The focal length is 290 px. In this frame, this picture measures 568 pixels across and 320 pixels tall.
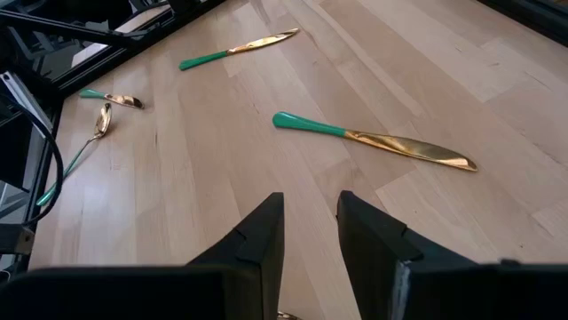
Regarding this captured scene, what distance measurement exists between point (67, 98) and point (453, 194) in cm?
76.7

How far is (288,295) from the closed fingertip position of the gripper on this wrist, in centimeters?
18.5

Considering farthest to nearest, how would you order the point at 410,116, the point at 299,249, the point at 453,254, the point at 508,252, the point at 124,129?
the point at 124,129
the point at 410,116
the point at 299,249
the point at 508,252
the point at 453,254

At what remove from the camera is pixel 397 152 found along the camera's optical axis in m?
0.29

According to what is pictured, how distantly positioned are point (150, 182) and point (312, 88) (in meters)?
0.26

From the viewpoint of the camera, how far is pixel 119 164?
0.45 meters

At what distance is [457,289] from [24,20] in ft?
2.44

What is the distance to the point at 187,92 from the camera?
485 mm

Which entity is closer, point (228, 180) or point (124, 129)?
point (228, 180)

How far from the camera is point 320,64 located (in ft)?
1.33

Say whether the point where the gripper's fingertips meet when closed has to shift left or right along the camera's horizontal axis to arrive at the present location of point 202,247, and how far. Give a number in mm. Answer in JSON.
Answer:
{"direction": "left", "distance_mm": 100}

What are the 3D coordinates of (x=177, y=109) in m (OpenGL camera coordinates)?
(-0.172, 0.082, -0.471)

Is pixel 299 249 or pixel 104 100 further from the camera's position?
pixel 104 100

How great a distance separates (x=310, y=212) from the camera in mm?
296

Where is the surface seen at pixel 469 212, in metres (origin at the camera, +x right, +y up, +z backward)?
(0.158, -0.044, -0.244)

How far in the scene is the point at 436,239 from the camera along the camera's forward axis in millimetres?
242

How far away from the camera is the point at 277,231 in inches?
3.11

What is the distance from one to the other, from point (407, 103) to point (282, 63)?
0.20 metres

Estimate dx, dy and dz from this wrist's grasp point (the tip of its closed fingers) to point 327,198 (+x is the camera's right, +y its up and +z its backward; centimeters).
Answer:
(3.5, -2.1, -18.7)

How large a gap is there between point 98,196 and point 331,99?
369mm

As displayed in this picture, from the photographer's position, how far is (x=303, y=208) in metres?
0.30

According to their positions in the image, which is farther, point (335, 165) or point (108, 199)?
point (108, 199)

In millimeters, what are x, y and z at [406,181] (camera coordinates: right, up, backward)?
(118, -21, -277)

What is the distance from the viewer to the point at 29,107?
582 mm

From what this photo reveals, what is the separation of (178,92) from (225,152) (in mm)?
188

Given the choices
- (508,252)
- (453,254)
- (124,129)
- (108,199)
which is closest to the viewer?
(453,254)

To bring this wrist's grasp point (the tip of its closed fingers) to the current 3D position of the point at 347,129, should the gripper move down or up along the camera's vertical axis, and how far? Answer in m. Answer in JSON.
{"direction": "up", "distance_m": 0.054}
